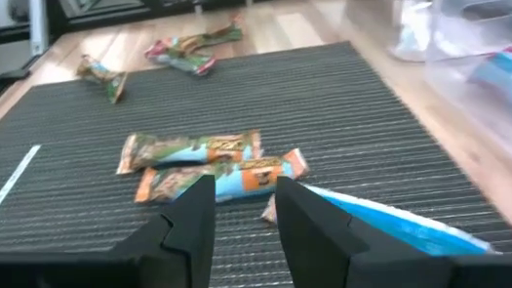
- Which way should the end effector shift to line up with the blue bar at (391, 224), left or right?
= right
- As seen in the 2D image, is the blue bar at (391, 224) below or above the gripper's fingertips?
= below
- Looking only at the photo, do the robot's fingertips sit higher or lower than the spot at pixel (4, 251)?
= higher
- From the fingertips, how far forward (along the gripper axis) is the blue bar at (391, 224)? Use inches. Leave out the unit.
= 2.5
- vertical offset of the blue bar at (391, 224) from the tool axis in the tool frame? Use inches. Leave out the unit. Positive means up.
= -2.5
